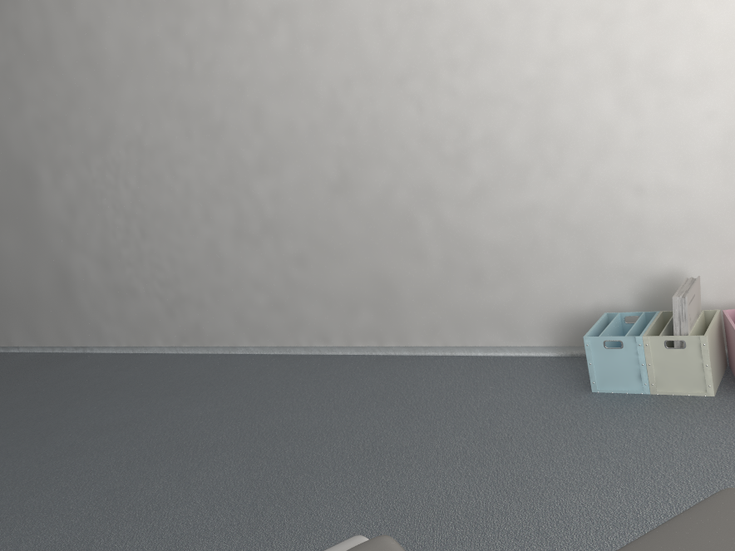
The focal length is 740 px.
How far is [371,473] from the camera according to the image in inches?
86.7

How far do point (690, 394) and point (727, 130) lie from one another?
0.83m

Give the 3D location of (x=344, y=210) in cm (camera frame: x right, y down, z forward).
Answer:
(-10, -28, 321)

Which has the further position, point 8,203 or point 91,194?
point 8,203

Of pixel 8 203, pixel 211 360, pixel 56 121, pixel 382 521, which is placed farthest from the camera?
pixel 8 203

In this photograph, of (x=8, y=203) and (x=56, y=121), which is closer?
(x=56, y=121)

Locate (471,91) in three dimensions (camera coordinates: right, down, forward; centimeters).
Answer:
(38, -68, 273)

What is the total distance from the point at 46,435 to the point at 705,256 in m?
2.72

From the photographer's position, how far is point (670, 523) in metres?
0.78

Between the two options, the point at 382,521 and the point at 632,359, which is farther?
the point at 632,359

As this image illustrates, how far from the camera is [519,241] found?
280 centimetres

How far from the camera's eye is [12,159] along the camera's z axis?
14.7ft

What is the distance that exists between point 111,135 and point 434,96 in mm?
1950

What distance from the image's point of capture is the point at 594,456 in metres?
2.02

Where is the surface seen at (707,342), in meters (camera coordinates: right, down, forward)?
(1.01, 0.20, 2.19)

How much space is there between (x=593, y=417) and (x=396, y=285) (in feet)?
3.76

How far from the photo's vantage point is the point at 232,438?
2700 millimetres

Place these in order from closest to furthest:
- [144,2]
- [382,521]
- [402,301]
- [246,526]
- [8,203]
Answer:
[382,521] < [246,526] < [402,301] < [144,2] < [8,203]

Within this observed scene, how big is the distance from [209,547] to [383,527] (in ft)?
1.58

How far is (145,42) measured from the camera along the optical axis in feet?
11.7

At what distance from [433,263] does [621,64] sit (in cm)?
105

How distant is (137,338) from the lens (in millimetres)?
4292

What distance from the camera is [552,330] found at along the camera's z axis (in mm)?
2827
